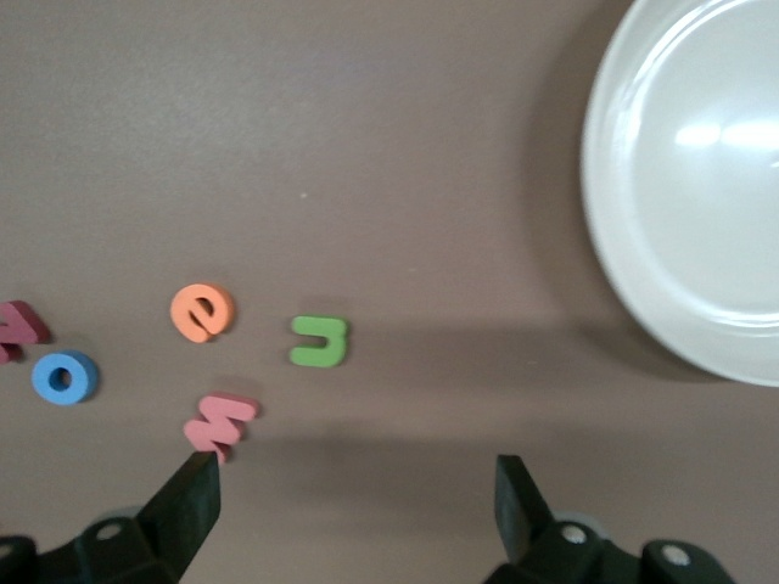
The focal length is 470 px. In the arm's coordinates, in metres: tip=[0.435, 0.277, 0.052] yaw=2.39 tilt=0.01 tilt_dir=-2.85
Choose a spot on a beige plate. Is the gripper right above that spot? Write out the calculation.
Beige plate: at (683, 181)
Going straight down, the gripper lands at: (368, 404)
Error right in the picture ≈ 0.142 m
Error up in the picture ≈ 0.103 m
Picture right, in the arm's axes = (cos(yaw), sin(yaw)) = (cos(2.39), sin(2.39)) = (-0.731, 0.683)
Picture up, in the arm's axes = (-sin(yaw), cos(yaw)) = (-0.683, -0.731)
Move = error right × picture right + error up × picture up = 0.142 × (-0.731, 0.683) + 0.103 × (-0.683, -0.731) = (-0.174, 0.022) m
Target = tip + move = (0.435, 0.277) + (-0.174, 0.022) = (0.261, 0.299) m
Distance to move = √((-0.174)² + 0.022²) = 0.175 m
Lined up (within 0.02 m)? 0.175 ≥ 0.02, so no
